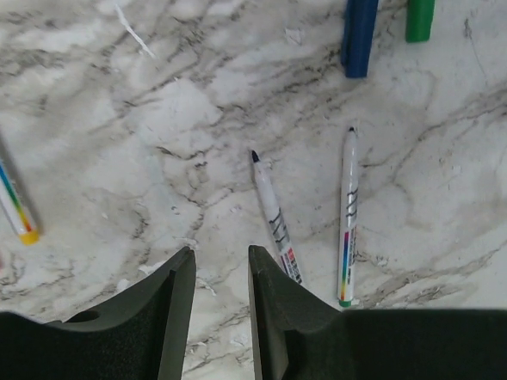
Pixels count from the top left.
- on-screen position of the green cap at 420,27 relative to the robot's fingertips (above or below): Above.
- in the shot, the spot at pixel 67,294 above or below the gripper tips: Below.
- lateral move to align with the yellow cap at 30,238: 4 in left.
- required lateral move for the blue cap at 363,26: Right.
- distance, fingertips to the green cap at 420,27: 6 in.
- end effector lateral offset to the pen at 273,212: 1 in right.
